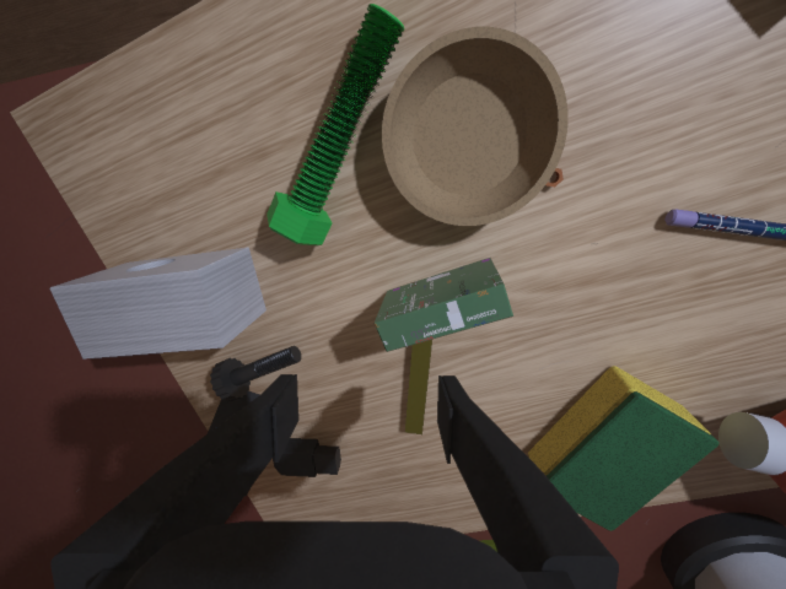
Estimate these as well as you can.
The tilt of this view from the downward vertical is 21°.
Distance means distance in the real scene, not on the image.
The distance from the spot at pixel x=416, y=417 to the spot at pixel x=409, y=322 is 103 mm.
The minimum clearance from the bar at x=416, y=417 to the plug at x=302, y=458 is 54 mm.
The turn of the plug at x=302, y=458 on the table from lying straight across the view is 3°.
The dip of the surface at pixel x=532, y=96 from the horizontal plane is 57°.
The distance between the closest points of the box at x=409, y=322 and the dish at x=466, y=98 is 25 mm.
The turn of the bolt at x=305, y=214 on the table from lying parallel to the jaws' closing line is 62°.
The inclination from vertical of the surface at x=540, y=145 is 29°.
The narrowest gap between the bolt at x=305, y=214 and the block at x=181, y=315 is 31 mm.
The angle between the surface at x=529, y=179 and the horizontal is 67°.
